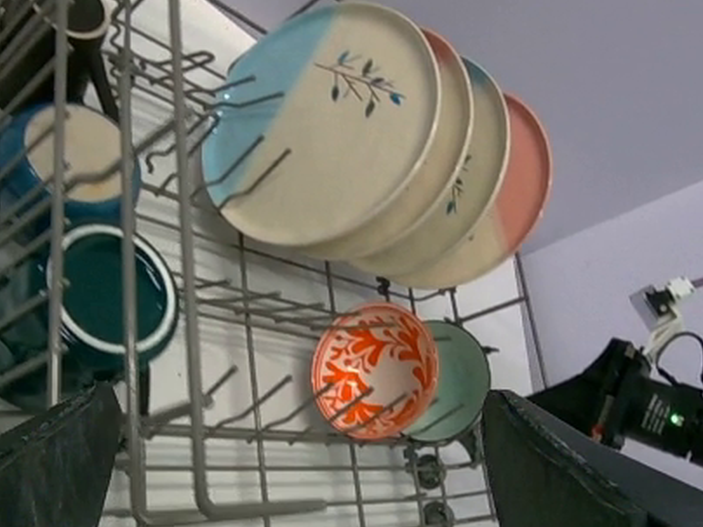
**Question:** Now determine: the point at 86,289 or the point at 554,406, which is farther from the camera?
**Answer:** point at 554,406

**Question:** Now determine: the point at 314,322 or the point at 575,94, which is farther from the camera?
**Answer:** point at 575,94

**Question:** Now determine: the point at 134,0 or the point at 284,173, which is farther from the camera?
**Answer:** point at 134,0

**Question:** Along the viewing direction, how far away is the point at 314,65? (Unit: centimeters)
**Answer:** 53.3

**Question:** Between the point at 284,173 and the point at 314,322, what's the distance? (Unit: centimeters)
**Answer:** 16.8

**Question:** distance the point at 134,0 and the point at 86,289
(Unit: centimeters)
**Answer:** 36.8

